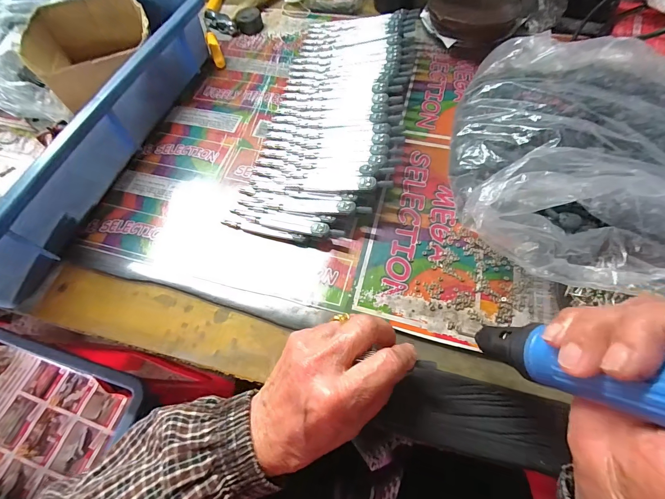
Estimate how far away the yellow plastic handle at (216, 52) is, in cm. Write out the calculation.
Opposite edges: (208, 31), (222, 69)
Real size ≈ 5.9 cm
Size in the image = √((222 - 208)² + (69 - 31)²) = 40 px
Focal length ≈ 320 px
Distance from the camera = focal length × real size / size in the image = 320 × 5.9 / 40 = 47.2 cm
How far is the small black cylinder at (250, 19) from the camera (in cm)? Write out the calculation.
Opposite edges: (234, 21), (262, 21)
Real size ≈ 4.3 cm
Size in the image = 262 - 234 = 28 px
Distance from the camera = focal length × real size / size in the image = 320 × 4.3 / 28 = 49.1 cm
